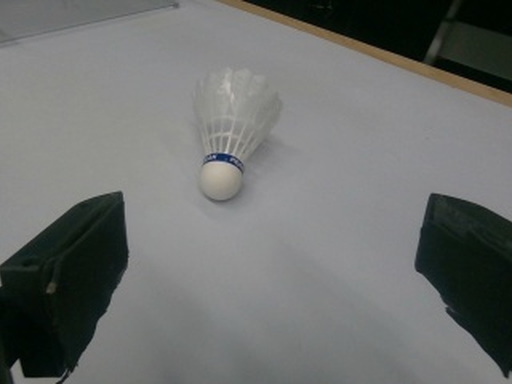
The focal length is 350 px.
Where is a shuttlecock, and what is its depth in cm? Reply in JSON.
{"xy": [237, 104], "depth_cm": 21.9}
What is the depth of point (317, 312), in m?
0.17
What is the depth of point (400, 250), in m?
0.20
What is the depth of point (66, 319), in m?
0.06
